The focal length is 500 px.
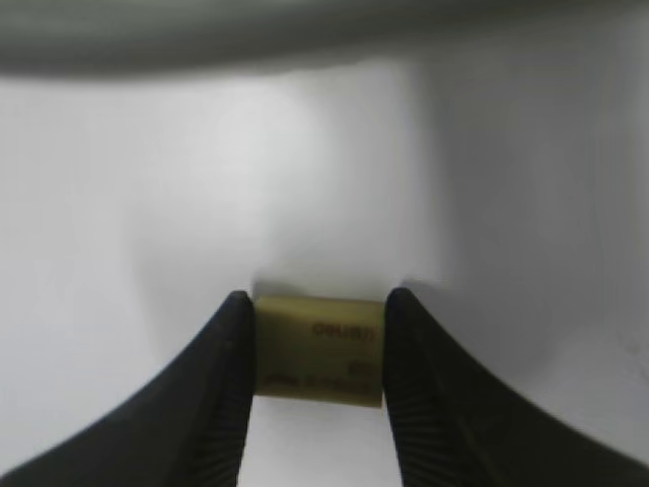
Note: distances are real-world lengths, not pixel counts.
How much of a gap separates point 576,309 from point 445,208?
0.129 feet

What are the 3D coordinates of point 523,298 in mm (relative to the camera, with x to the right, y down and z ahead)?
(47, 18, 119)

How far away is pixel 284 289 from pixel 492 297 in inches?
1.99

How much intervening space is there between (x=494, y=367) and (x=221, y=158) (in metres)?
0.08

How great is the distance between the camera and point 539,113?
0.362 feet

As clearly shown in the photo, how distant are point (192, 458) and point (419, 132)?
0.265 feet

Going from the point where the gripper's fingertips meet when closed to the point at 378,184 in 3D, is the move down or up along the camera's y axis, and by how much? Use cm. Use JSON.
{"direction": "up", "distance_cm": 3.5}

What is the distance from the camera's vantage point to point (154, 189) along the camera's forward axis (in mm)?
122

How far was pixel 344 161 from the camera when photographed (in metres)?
0.12

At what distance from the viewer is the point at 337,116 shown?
114mm

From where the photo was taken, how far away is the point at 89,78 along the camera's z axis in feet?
0.39

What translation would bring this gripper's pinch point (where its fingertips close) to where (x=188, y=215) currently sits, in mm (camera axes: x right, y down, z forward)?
(-33, -28, 1)

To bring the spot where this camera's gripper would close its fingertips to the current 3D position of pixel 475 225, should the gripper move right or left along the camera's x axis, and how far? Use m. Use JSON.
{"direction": "right", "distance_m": 0.036}

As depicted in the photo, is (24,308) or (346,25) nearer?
(346,25)

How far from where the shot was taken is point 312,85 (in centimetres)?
11.4

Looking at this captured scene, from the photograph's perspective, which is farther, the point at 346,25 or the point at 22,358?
the point at 22,358

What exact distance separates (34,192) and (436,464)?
0.11 metres

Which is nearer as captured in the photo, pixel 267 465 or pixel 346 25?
pixel 346 25

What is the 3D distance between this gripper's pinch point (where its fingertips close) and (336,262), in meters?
0.02

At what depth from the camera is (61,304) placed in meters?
0.13

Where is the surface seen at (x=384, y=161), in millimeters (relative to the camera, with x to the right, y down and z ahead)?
(14, -15, 115)

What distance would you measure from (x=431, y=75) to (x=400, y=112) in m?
0.01

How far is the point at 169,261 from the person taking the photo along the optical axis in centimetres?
12.5

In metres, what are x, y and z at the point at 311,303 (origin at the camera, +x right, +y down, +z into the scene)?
(-0.003, 0.019, 0.116)

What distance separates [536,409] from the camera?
0.07 meters
